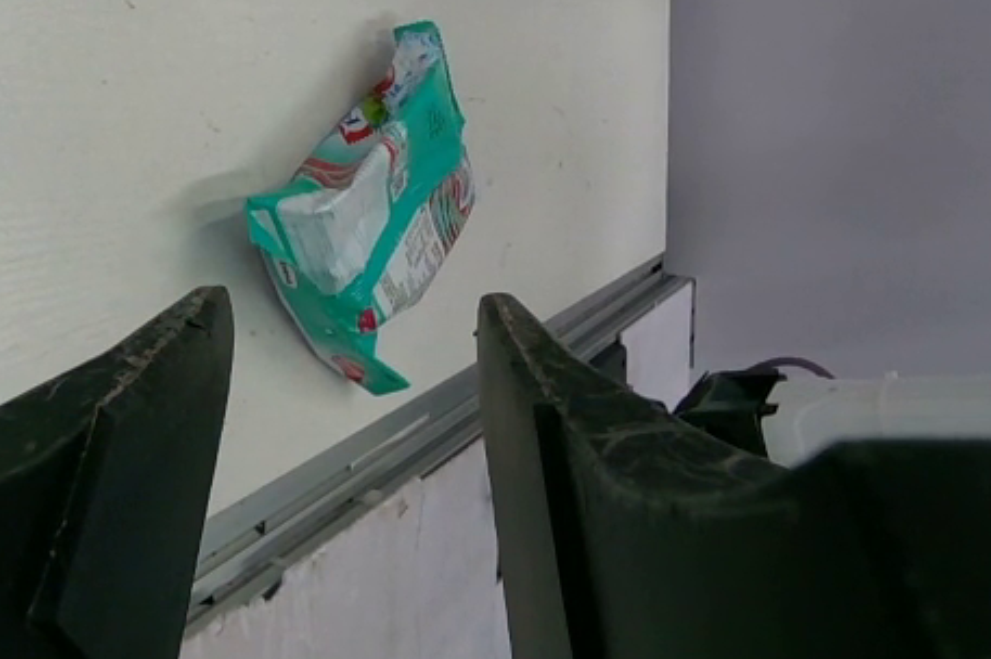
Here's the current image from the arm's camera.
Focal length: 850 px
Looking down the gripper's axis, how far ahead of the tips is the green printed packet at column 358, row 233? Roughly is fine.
0.14 metres
